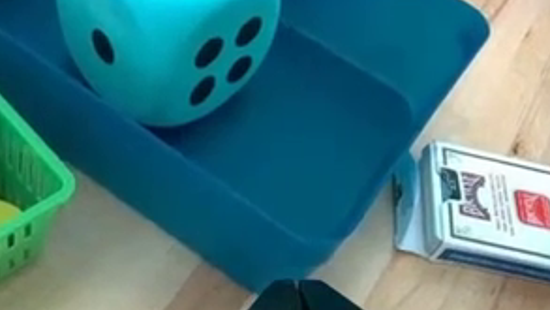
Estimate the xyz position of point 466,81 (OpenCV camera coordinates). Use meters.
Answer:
(0.122, -0.046, 0.400)

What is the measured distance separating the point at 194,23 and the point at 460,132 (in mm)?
187

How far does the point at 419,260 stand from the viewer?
11.95 inches

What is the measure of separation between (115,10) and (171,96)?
1.81 inches

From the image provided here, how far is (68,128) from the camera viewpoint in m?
0.263

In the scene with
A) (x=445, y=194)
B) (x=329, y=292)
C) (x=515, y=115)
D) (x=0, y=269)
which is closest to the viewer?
(x=329, y=292)

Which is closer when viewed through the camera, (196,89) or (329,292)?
(329,292)

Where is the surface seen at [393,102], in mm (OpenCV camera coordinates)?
(71, -31, 373)

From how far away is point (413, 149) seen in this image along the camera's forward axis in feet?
1.154

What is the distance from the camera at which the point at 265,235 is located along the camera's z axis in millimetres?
226

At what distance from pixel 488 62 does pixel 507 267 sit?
0.166 metres

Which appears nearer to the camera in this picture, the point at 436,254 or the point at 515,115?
the point at 436,254

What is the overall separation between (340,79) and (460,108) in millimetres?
77

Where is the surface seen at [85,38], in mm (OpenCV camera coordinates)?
(-88, -54, 283)

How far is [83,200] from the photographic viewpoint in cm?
28.1

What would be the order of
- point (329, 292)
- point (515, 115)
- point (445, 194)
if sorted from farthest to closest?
point (515, 115) > point (445, 194) > point (329, 292)

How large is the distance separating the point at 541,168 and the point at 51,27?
282 millimetres

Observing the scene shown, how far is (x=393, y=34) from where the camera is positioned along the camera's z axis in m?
0.374

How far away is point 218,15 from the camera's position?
0.265 meters

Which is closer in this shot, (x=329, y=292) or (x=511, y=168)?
(x=329, y=292)

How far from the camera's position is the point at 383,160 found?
0.339 meters

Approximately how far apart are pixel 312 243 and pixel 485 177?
0.141 m

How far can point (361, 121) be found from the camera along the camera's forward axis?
356 millimetres
